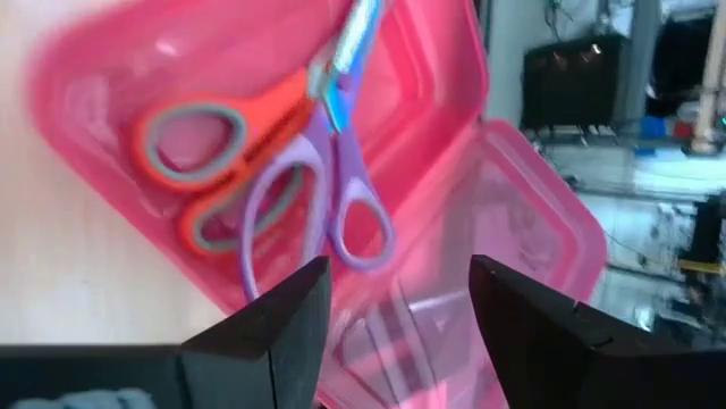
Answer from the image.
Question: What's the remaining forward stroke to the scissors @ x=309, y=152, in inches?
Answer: 3.2 in in the pointing direction.

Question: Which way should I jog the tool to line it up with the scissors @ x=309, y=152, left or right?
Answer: Easy: left.

